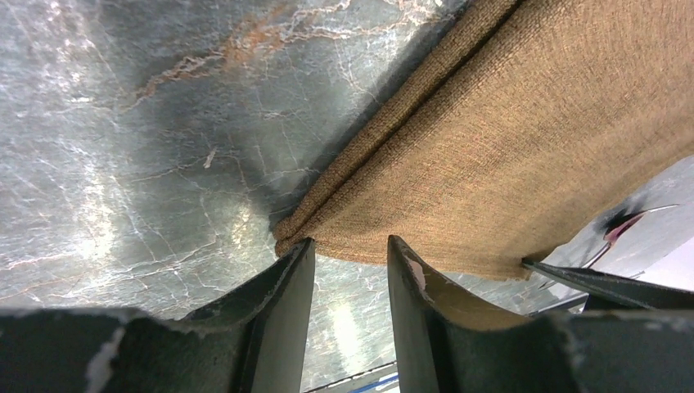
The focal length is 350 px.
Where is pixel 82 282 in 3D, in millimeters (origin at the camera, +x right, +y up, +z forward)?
(-93, -29, 121)

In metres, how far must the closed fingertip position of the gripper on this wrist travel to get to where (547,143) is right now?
0.103

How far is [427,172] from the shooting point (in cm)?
14.2

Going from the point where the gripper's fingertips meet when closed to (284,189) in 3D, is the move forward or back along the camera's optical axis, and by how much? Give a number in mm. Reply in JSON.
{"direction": "back", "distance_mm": 23}

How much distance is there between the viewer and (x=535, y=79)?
0.408 feet

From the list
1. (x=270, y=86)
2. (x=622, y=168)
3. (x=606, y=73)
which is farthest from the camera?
(x=622, y=168)

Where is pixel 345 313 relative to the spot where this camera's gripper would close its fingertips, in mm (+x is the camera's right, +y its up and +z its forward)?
(-3, -59, 87)

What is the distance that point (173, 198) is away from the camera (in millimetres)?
110

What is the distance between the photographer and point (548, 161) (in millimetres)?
177

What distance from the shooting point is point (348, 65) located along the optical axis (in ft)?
0.329

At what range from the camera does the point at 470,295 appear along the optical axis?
8.6 cm

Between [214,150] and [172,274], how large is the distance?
0.063 meters

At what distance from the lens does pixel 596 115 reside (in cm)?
16.0

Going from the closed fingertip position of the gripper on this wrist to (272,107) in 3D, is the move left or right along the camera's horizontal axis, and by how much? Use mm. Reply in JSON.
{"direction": "left", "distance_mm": 21}

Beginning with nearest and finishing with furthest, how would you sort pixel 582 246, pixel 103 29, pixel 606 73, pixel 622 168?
pixel 103 29 < pixel 606 73 < pixel 622 168 < pixel 582 246

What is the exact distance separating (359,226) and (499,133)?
0.069 m

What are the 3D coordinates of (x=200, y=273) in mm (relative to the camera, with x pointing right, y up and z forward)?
(-62, -31, 143)

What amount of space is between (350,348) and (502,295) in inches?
7.08

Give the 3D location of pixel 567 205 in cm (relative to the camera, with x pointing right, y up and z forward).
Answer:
(14.3, -0.5, 23.3)

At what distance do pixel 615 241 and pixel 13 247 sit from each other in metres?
0.454

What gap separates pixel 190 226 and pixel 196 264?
2.4cm

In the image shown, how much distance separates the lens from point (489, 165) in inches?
6.17

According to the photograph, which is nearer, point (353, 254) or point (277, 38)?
point (277, 38)

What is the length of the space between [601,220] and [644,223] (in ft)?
0.433

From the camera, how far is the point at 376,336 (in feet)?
0.990

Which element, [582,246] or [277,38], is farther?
[582,246]

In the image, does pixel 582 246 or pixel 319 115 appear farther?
pixel 582 246
